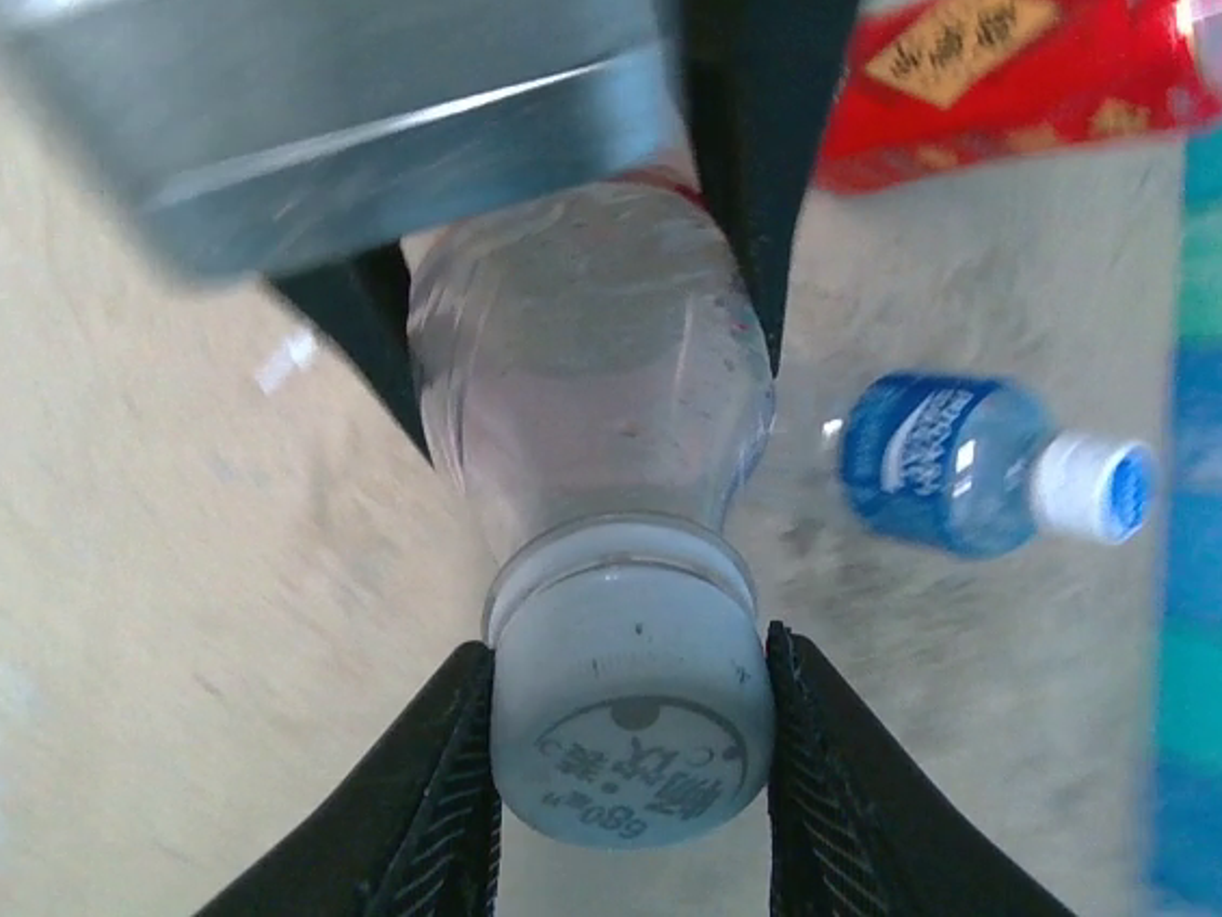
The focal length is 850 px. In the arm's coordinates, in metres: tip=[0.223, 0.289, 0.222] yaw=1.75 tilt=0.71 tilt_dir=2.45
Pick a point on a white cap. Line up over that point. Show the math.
White cap: at (682, 755)
Spot straight below the gripper: (636, 681)
Error right in the picture ≈ -0.012 m (measured in the arm's xy plane; from this camera angle, the point appears right of the landing spot)
Error up in the picture ≈ 0.006 m (measured in the arm's xy plane; from this camera angle, the point appears below the landing spot)
Picture right, in the arm's axes = (cos(yaw), sin(yaw)) = (cos(1.75), sin(1.75)) = (-0.178, 0.984)
Picture up, in the arm's axes = (-sin(yaw), cos(yaw)) = (-0.984, -0.178)
Move = error right · picture right + error up · picture up = -0.012 · (-0.178, 0.984) + 0.006 · (-0.984, -0.178) = (-0.004, -0.013) m
Goal = tip + move = (0.223, 0.289) + (-0.004, -0.013) = (0.219, 0.276) m
Distance to move = √((-0.004)² + (-0.013)²) = 0.014 m
Lined up already (within 0.02 m)? 0.014 < 0.02, so yes
